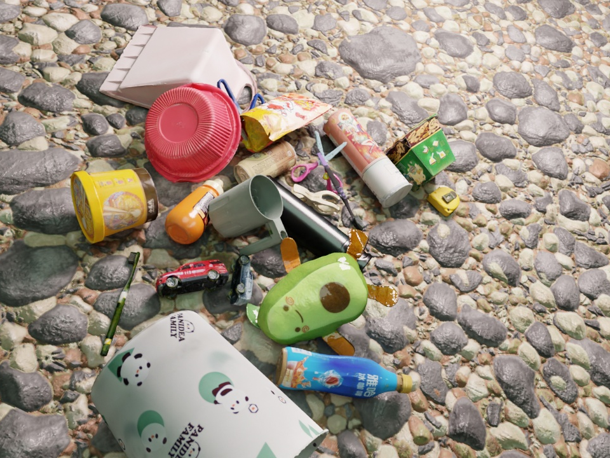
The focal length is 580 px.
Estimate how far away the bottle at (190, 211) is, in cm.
103.7
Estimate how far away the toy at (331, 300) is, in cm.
96.9
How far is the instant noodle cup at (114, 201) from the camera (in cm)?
97.5
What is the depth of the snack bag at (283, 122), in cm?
114.8
